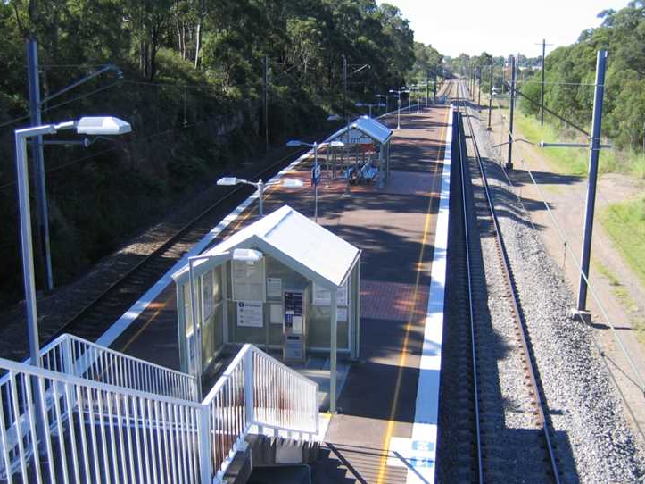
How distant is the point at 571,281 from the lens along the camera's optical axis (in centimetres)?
2218

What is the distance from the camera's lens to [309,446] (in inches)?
400

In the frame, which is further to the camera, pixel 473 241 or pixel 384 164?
pixel 384 164

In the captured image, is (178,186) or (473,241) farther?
(178,186)

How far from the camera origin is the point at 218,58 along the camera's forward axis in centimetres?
4153

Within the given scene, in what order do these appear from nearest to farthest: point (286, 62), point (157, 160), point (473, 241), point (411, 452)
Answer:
1. point (411, 452)
2. point (473, 241)
3. point (157, 160)
4. point (286, 62)

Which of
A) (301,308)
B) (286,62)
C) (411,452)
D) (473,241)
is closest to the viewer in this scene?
(411,452)

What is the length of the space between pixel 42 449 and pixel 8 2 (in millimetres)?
21366

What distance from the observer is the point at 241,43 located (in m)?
41.9

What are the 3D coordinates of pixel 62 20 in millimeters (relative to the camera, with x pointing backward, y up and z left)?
(-23958, 7207, 8474)

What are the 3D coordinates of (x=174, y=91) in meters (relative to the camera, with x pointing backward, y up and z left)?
(-35.19, 7.21, 7.10)

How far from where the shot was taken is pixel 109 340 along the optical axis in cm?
1514

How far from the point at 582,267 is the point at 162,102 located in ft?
75.6

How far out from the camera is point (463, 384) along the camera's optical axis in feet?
46.5

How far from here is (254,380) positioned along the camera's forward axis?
8.84 meters

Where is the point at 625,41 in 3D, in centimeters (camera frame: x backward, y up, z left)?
(-6542, 1786, -2705)

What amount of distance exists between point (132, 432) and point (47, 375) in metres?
3.77

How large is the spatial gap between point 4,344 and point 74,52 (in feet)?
46.4

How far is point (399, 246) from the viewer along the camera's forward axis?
74.7ft

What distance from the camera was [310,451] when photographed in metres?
10.4

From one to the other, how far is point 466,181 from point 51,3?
22767 millimetres

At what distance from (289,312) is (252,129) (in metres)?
33.9

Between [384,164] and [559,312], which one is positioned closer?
[559,312]
